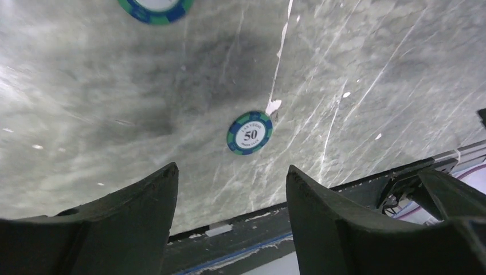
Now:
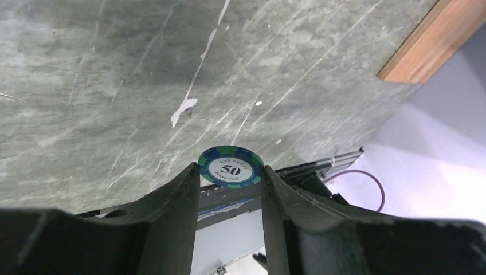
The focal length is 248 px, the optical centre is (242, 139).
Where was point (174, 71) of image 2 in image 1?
[254, 75]
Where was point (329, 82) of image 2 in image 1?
[430, 53]
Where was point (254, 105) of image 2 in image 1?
[342, 97]
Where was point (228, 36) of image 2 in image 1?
[300, 28]
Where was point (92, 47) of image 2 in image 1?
[182, 67]
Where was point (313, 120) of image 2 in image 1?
[418, 104]
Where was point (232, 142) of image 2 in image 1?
[326, 143]
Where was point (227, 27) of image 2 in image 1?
[297, 18]
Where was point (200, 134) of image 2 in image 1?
[290, 138]
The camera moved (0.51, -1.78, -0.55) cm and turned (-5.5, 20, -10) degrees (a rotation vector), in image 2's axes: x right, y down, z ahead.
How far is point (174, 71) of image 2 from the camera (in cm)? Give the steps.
Match in image 1: (254, 75)
Lens distortion: small
With the camera's turn undone = (254, 75) rotated by (5.5, -20, 10) degrees = (179, 41)
Parallax in y = 41 - 71 = -30 px
Pixels from centre = 41 - 139 = -98 px
Depth = (focal length * move down - pixels from centre * move ahead) / parallax = (248 * (-1.78) - (-98) * (-0.55)) / (-30) = (-441.44 - 53.9) / (-30) = -495.34 / (-30) = 16.5 cm
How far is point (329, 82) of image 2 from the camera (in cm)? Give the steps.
Match in image 1: (430, 53)
Lens distortion: small
With the camera's turn undone = (430, 53) rotated by (5.5, -20, 10) degrees = (333, 66)
Parallax in y = 66 - 82 = -16 px
Pixels from centre = 66 - 139 = -73 px
Depth = (focal length * move down - pixels from centre * move ahead) / parallax = (248 * (-1.78) - (-73) * (-0.55)) / (-16) = (-441.44 - 40.15) / (-16) = -481.59 / (-16) = 30.1 cm
